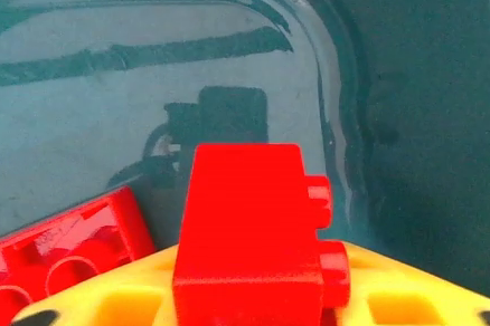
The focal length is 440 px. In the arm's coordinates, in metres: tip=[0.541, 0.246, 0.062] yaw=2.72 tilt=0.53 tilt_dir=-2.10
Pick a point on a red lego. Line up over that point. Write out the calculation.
Red lego: pixel (255, 280)
Spot straight below the gripper: (268, 263)
Error right in the picture ≈ -0.005 m
Error up in the picture ≈ 0.008 m, ignoring height (the point only appears below the landing spot because of the viewpoint)
Picture right, in the arm's axes = (cos(yaw), sin(yaw)) = (cos(2.72), sin(2.72)) = (-0.912, 0.409)
Picture up, in the arm's axes = (-sin(yaw), cos(yaw)) = (-0.409, -0.912)
Move = error right × picture right + error up × picture up = -0.005 × (-0.912, 0.409) + 0.008 × (-0.409, -0.912) = (0.001, -0.009) m
Goal = tip + move = (0.541, 0.246) + (0.001, -0.009) = (0.542, 0.237) m
Length of the move = √(0.001² + (-0.009)²) = 0.009 m
Lined up before moving (within 0.02 m)? 0.009 < 0.02, so yes
